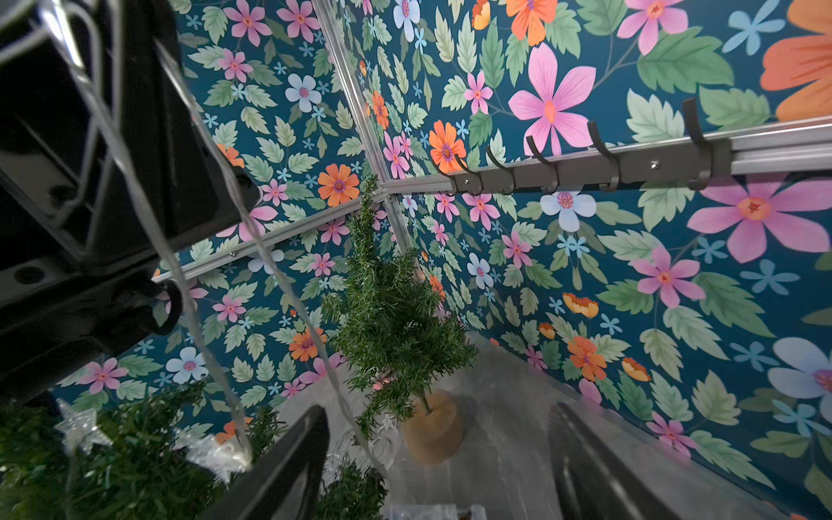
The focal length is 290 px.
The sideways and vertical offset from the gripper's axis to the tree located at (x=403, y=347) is 38 mm left and 197 mm down.
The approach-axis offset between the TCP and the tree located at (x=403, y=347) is 239 mm.
